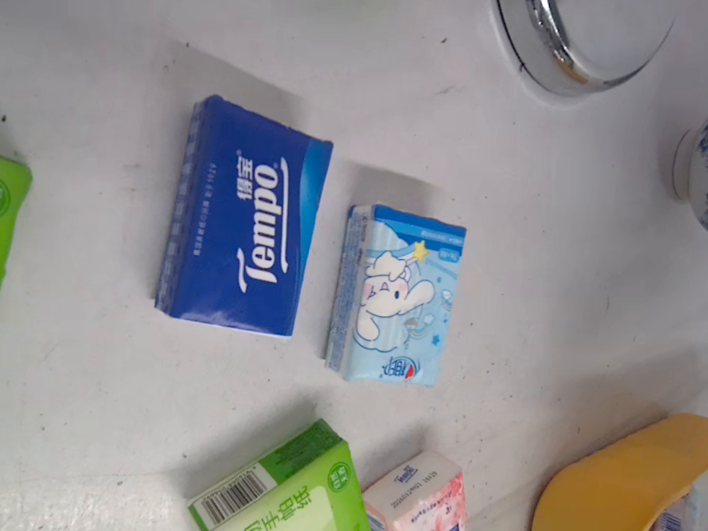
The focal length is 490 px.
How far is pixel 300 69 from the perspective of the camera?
0.21 meters

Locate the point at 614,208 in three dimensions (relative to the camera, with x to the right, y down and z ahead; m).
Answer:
(0.165, -0.034, 0.376)

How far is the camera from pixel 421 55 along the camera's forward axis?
0.25m

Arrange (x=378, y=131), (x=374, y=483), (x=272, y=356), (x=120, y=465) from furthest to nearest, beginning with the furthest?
(x=374, y=483) → (x=378, y=131) → (x=272, y=356) → (x=120, y=465)

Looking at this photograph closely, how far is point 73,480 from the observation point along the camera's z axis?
0.17 m

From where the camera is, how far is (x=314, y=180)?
0.19 meters

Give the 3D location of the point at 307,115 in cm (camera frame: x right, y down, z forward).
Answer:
(-2.1, -6.0, 21.5)

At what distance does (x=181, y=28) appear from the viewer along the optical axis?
176 millimetres

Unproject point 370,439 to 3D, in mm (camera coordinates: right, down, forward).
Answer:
(6, 86, 265)

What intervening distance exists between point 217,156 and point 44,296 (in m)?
0.08

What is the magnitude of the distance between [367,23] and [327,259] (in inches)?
3.88

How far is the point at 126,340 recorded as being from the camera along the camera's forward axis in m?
0.17

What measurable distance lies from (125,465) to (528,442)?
271mm

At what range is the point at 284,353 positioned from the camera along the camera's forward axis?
22.4cm

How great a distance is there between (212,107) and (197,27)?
0.04 metres

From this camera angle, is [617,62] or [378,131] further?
[617,62]

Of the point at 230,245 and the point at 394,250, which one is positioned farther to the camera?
the point at 394,250

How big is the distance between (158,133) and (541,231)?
23.8 cm

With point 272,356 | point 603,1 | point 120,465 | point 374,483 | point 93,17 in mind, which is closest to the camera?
point 93,17

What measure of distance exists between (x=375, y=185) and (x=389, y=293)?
0.05 m

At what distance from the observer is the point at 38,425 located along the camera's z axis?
15.8 cm

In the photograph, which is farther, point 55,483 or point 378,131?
point 378,131

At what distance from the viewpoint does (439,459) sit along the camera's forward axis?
0.28 m
